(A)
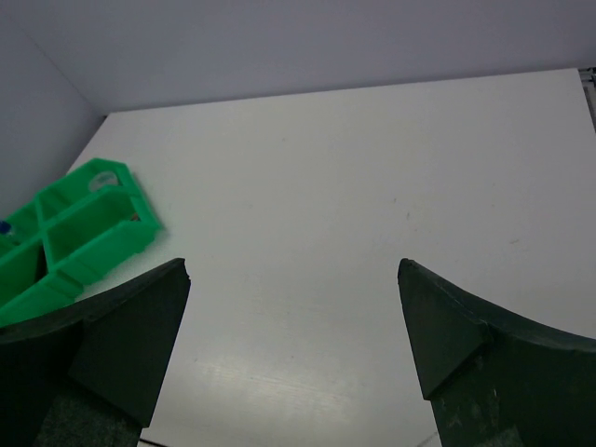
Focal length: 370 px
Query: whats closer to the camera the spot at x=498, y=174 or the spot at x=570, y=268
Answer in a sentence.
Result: The spot at x=570, y=268 is in front.
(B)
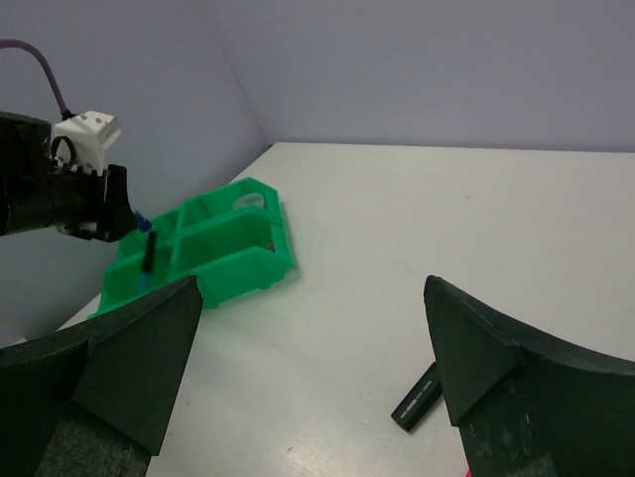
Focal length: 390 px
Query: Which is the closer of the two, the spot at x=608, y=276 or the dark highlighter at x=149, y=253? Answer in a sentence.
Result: The nearer one is the spot at x=608, y=276.
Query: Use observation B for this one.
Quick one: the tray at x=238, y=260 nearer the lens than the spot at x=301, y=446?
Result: no
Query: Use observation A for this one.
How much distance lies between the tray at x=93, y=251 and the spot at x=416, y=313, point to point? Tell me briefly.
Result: 636 mm
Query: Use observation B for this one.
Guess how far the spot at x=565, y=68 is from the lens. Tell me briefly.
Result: Depth: 554 mm.
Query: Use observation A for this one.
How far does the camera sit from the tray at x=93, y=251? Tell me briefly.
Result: Maybe 618 mm.
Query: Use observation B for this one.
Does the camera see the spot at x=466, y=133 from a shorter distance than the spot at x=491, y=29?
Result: no
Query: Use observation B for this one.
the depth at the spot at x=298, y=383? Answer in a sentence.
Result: Its depth is about 458 mm.
